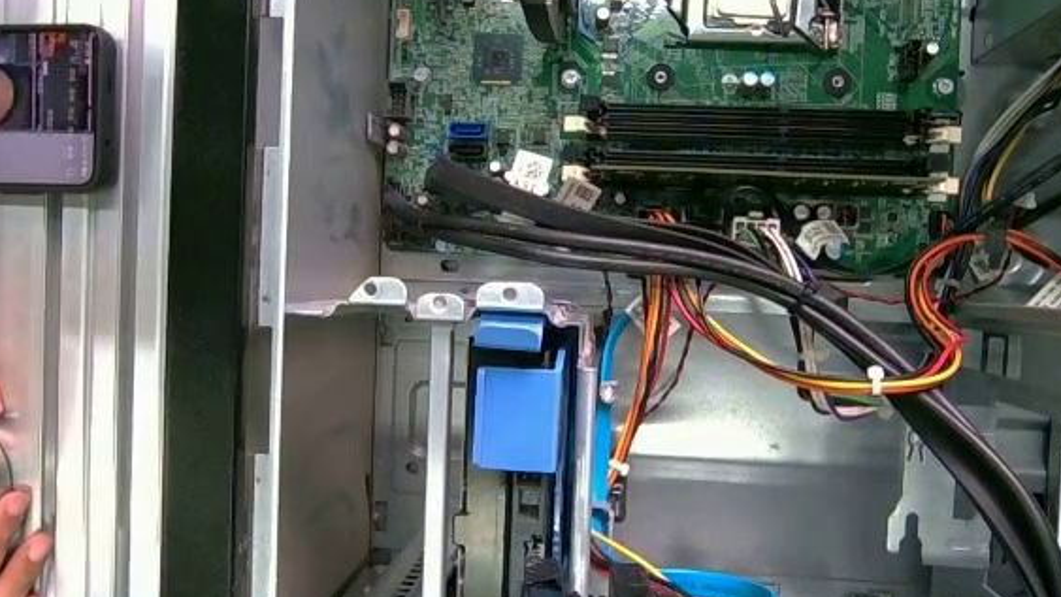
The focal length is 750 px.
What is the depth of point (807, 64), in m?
0.316
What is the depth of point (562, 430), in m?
0.195
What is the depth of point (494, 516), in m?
0.194
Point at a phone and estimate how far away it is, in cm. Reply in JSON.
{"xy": [23, 104], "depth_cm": 35.3}
